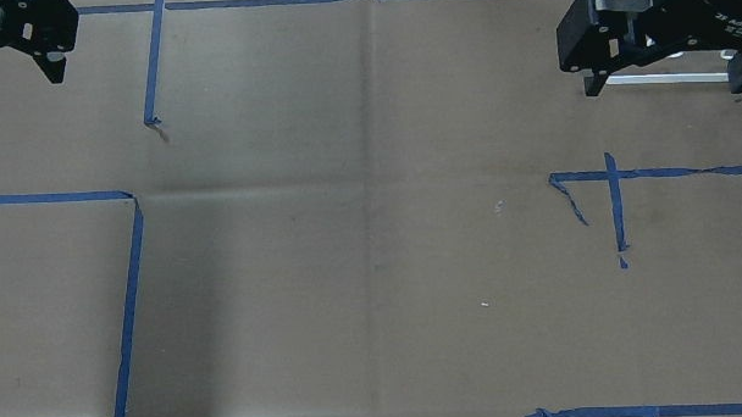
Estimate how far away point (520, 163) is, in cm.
88.6
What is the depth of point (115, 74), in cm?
95.3
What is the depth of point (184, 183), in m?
0.898
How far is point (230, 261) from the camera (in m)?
0.862
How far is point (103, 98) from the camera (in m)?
0.948
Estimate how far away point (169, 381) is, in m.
0.810
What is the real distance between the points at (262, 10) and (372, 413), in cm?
47.7
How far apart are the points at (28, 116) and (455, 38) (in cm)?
48.1
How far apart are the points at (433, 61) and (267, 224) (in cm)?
26.2
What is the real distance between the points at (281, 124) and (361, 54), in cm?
12.3
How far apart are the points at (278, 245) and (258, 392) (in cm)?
14.8
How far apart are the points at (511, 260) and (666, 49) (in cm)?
40.0
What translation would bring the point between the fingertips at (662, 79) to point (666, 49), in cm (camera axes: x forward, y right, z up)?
-8.0, -2.6, 0.6
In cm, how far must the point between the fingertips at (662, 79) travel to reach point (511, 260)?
32.7
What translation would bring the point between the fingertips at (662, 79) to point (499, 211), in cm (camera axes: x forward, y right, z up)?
31.7, -5.0, -9.0
